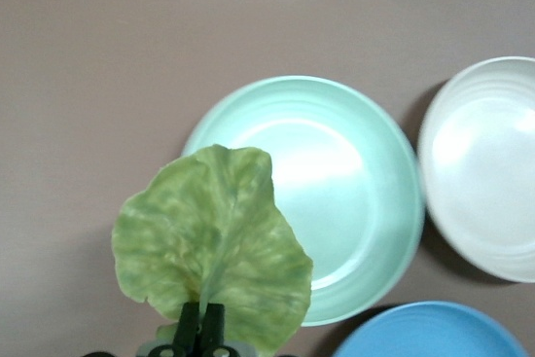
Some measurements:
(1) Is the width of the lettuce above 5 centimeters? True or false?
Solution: true
